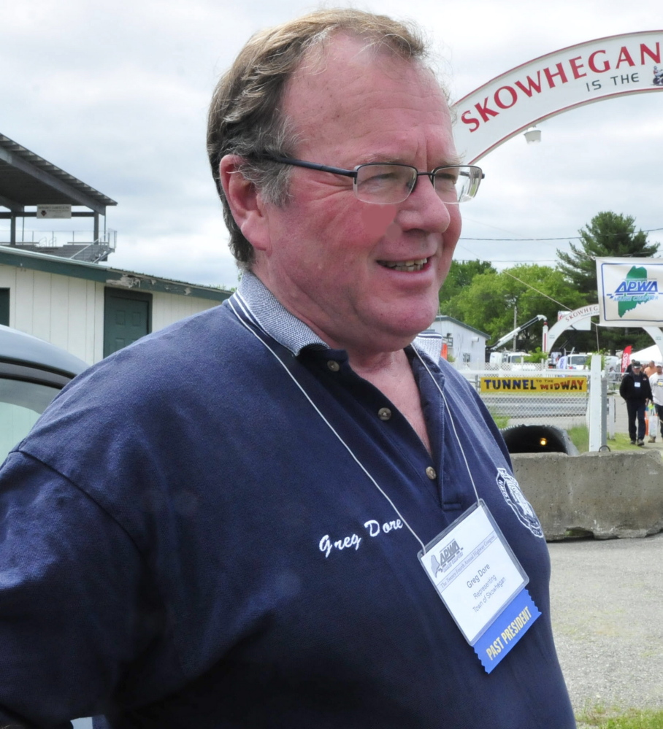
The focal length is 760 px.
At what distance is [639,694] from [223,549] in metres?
3.51

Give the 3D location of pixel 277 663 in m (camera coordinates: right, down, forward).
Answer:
(-0.08, 0.44, 1.12)

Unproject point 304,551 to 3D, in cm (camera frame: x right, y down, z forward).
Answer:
(-4, 29, 117)

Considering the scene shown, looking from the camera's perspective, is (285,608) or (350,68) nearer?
(285,608)

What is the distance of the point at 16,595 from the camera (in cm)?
100

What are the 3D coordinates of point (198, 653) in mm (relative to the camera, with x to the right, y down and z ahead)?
(-194, 422, 1104)

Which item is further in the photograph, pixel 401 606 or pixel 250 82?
pixel 250 82

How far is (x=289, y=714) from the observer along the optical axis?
44.5 inches

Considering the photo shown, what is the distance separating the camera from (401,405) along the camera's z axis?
62.8 inches

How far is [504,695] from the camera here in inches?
53.4

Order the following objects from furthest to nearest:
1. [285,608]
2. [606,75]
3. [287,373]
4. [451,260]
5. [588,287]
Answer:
[588,287]
[606,75]
[451,260]
[287,373]
[285,608]

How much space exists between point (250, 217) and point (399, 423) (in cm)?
50

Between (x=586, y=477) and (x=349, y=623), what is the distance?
6.23m

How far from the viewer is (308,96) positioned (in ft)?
4.59

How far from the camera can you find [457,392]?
1.88 metres

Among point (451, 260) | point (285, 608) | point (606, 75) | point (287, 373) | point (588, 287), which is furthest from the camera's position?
point (588, 287)

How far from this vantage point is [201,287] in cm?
1191

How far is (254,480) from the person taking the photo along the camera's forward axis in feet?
3.91

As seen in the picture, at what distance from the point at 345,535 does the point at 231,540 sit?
18 centimetres

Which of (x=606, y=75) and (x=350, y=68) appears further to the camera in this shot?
(x=606, y=75)

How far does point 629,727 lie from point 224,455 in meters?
3.11

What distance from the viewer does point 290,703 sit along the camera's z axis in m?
1.13

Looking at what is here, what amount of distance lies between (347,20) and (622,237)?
75.0 m
